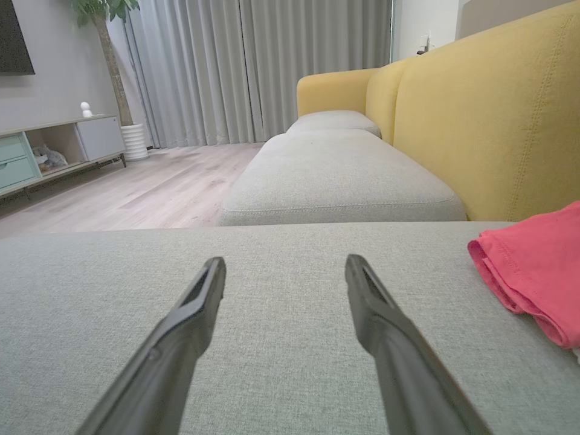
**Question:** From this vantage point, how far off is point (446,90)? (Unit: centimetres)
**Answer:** approx. 84 centimetres

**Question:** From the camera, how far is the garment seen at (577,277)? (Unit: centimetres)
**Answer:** approx. 23 centimetres

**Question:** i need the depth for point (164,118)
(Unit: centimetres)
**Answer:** approx. 381 centimetres

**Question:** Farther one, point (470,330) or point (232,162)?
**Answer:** point (232,162)

